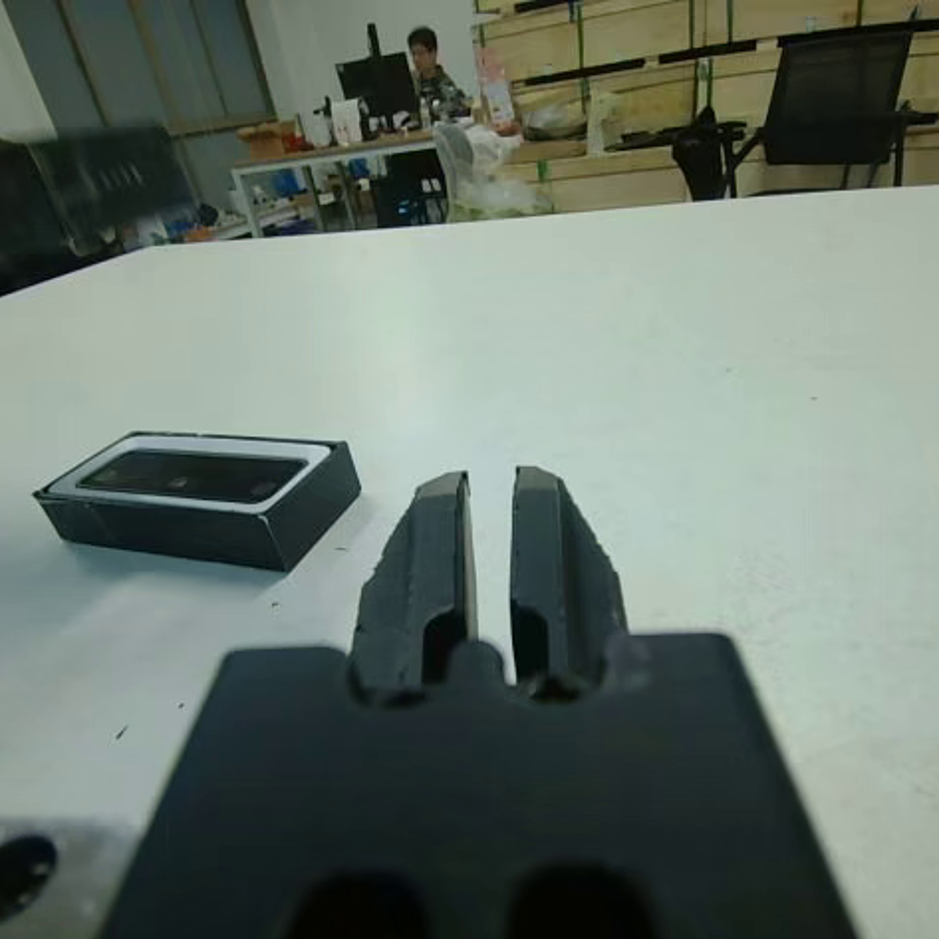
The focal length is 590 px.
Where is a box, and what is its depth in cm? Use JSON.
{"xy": [245, 501], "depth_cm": 18.9}
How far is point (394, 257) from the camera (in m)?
0.59
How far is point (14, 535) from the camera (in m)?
0.24
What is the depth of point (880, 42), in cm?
185.8
